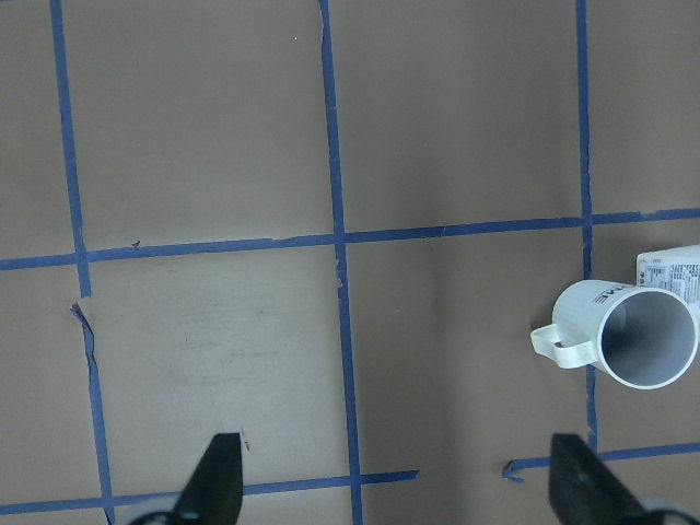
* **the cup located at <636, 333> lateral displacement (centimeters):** 24.6 right
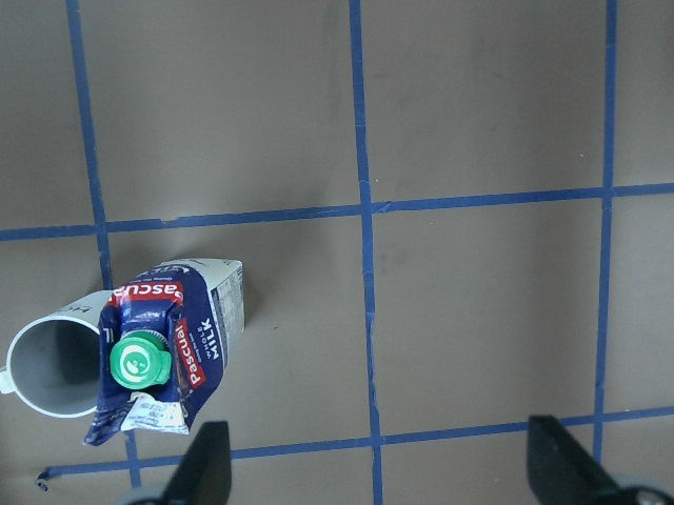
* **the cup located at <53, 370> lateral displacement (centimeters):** 25.3 left
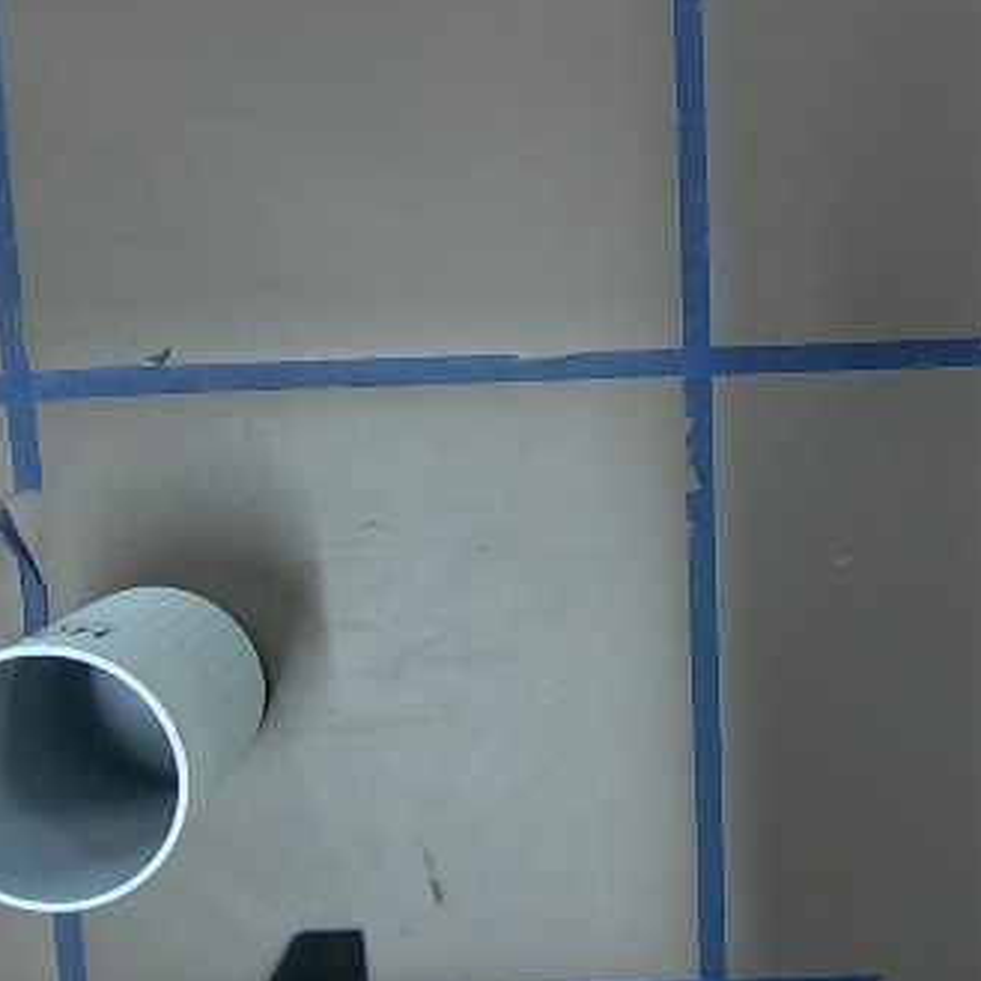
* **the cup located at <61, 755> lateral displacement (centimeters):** 22.7 left
